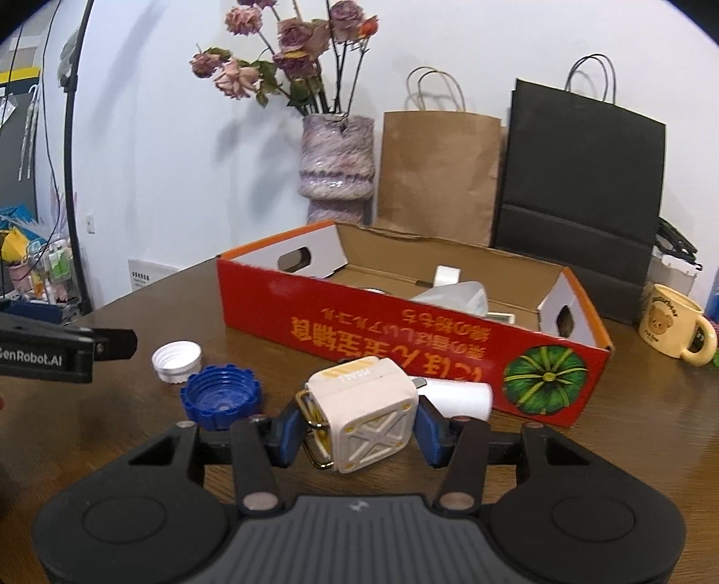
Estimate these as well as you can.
Question: i need the depth for the small white box-shaped speaker at (366, 417)
Answer: Approximately 4.6in

Question: Would you say point (283, 457) is behind the blue cap at (221, 395), depth-wise, from the camera's view? Yes or no?
Answer: No

Question: What's the as-the-crow-flies distance from the blue cap at (221, 395) to the small white box-shaped speaker at (366, 417)?
Answer: Approximately 5.2in

Question: How far would I have to move to get from the red cardboard box at (405, 333) to the white cap at (175, 360) in a straight line?
Answer: Approximately 6.9in

Question: Pick the farther one: point (532, 220) or the red cardboard box at (405, 333).
Answer: Point (532, 220)

Question: How far from point (532, 220) is point (98, 258)?
Answer: Approximately 64.3in

Question: Which is nearest the camera out of point (157, 385) and point (405, 467)?
Answer: Point (405, 467)

Question: Could you check if the white cap at (175, 360) is closer to the camera than 3.9in? Yes or no?
Answer: No

